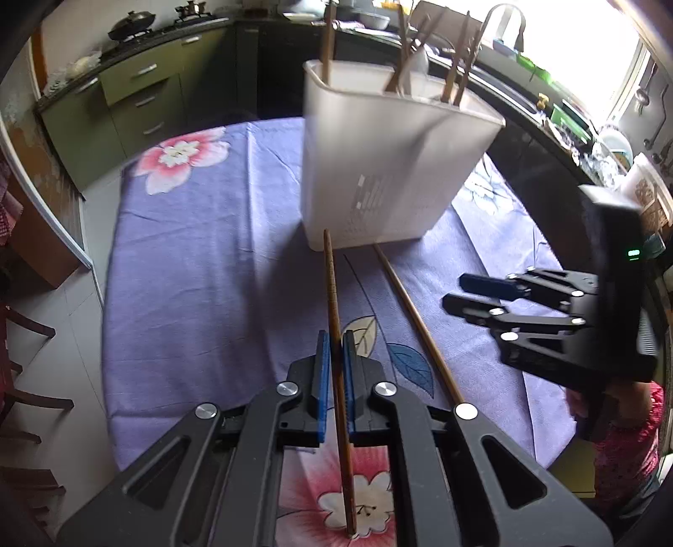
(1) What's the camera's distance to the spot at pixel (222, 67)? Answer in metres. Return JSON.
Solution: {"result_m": 1.136}
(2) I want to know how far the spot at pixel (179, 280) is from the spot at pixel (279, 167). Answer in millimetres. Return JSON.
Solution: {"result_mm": 178}
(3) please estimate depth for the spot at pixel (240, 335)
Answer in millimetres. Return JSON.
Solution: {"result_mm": 196}
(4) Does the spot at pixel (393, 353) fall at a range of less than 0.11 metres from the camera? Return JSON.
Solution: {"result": false}
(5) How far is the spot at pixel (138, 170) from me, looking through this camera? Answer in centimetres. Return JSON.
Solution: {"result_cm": 27.0}
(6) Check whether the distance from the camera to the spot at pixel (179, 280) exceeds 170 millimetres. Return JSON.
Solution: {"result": true}
